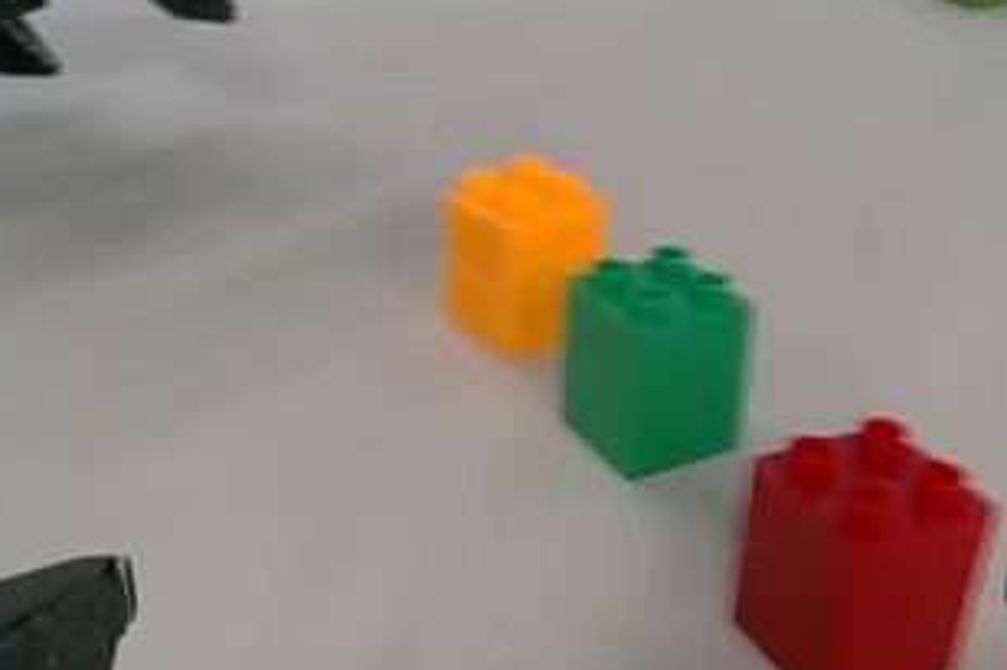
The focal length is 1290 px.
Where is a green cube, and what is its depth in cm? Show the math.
Location: (658, 328)
Endpoints: (657, 250), (657, 472)
Apparent span = 472 - 250 = 222 px
Actual span ≈ 5.0 cm
Distance = focal length * actual span / apparent span = 1290 * 5.0 / 222 = 29.1 cm
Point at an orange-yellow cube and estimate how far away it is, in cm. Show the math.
Location: (528, 220)
Endpoints: (526, 158), (526, 354)
Apparent span = 354 - 158 = 196 px
Actual span ≈ 5.0 cm
Distance = focal length * actual span / apparent span = 1290 * 5.0 / 196 = 32.9 cm
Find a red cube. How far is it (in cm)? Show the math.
Location: (861, 531)
Endpoints: (744, 548), (977, 584)
Apparent span = sqrt((977 - 744)^2 + (584 - 548)^2) = 236 px
Actual span ≈ 3.9 cm
Distance = focal length * actual span / apparent span = 1290 * 3.9 / 236 = 21.3 cm
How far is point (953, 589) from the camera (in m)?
0.216
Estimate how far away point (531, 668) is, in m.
0.239
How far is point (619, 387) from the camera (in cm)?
28.0
